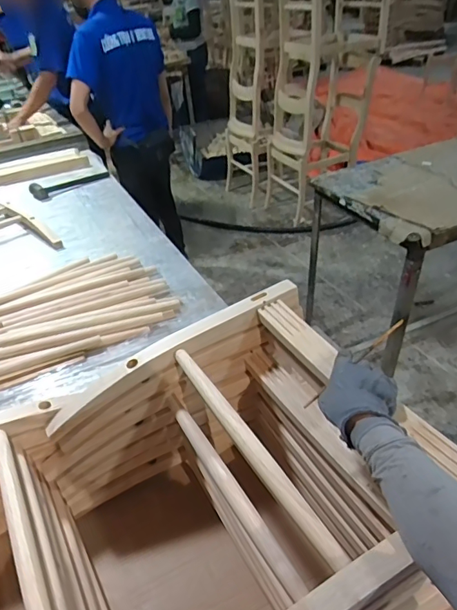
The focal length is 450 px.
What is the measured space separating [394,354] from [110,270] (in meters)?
1.106

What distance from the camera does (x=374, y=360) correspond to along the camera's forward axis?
7.160 ft

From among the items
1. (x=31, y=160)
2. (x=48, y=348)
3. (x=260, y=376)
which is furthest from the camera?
(x=31, y=160)

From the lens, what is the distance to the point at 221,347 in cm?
74.3

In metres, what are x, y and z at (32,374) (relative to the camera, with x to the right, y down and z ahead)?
(-0.431, 0.157, 0.974)

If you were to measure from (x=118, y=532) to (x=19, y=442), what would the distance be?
0.243m

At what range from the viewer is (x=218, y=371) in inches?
29.71

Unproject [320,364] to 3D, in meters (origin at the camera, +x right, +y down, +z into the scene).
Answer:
(0.128, 0.085, 0.623)

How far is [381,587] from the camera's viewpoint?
1.248ft

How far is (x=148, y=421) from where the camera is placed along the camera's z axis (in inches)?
29.15

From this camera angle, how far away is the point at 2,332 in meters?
1.056

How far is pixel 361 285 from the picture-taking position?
2.794 meters

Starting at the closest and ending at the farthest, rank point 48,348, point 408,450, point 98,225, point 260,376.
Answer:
point 408,450 → point 260,376 → point 48,348 → point 98,225

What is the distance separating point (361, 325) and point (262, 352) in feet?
5.776

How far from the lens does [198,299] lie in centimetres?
121.4

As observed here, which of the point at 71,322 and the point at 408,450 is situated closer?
the point at 408,450

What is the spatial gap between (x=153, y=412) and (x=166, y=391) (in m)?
0.048

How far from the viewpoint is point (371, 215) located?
61.92 inches

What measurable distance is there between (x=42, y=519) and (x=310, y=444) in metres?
0.398

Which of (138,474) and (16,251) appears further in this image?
(16,251)

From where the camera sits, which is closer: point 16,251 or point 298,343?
point 298,343

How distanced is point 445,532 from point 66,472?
1.892ft

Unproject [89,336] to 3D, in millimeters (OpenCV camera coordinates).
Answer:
(-326, 80, 1051)
